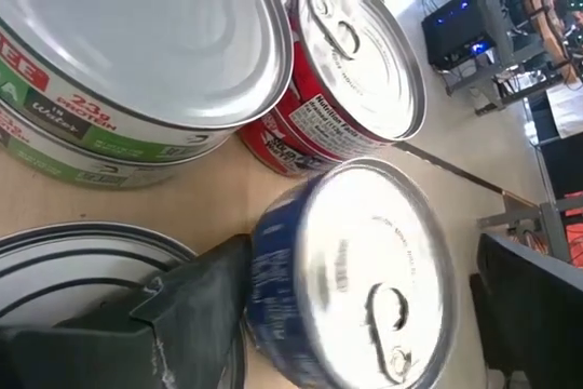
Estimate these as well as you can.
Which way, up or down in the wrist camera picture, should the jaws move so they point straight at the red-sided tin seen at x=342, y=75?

up

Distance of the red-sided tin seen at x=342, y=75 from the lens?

roughly 151 mm

